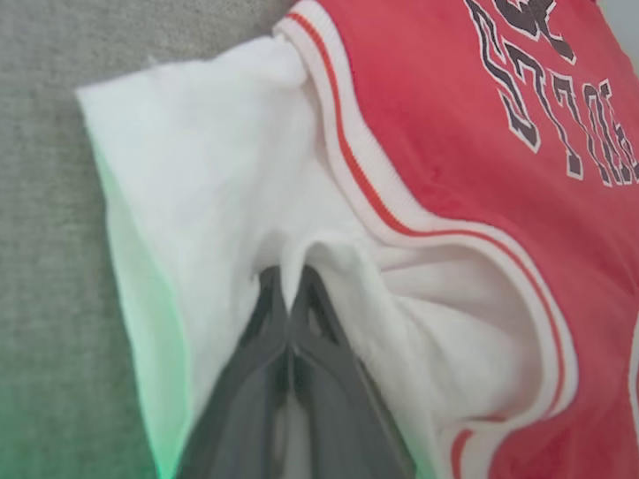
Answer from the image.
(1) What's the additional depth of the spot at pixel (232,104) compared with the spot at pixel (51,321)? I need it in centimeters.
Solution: 2.1
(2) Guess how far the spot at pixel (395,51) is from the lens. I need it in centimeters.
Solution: 12.0
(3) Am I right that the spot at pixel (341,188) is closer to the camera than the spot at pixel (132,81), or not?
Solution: No
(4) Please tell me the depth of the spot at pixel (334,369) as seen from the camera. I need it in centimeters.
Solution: 7.0
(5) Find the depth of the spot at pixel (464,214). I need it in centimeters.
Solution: 11.9
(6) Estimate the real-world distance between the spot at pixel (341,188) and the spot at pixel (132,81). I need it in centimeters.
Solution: 5.3
